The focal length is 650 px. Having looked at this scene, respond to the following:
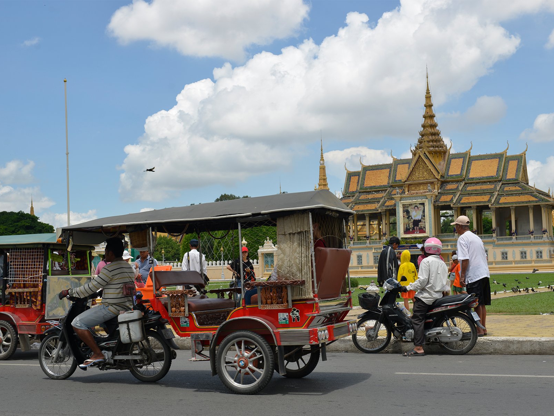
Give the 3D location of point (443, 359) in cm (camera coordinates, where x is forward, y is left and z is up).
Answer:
(886, -228, -207)

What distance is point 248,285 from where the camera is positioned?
740 centimetres

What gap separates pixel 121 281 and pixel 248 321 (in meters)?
1.67

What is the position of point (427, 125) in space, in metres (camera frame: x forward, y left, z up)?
(68.22, -15.92, 8.68)

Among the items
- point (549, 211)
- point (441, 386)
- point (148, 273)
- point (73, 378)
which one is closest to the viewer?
point (441, 386)

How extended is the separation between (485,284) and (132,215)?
5.33 m

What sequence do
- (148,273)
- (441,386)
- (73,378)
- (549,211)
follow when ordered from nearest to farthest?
(441,386) → (73,378) → (148,273) → (549,211)

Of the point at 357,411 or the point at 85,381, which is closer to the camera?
the point at 357,411

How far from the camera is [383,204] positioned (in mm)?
65961

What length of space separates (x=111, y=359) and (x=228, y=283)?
105 feet

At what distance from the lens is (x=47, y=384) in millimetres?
7537

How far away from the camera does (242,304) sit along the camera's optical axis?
22.7ft

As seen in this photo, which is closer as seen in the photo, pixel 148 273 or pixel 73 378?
pixel 73 378

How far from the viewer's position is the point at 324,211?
6.83 meters

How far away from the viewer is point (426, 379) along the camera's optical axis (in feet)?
23.8

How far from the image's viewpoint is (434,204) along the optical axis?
206ft

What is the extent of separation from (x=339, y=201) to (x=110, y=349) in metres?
3.14

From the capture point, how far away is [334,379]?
7.49 metres

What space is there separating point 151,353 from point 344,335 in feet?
7.19

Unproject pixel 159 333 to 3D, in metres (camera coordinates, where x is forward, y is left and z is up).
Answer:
(7.30, 1.33, -1.42)

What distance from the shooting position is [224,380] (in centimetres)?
668

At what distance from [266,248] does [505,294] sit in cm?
3374

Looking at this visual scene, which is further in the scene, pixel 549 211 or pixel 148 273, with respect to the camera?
pixel 549 211
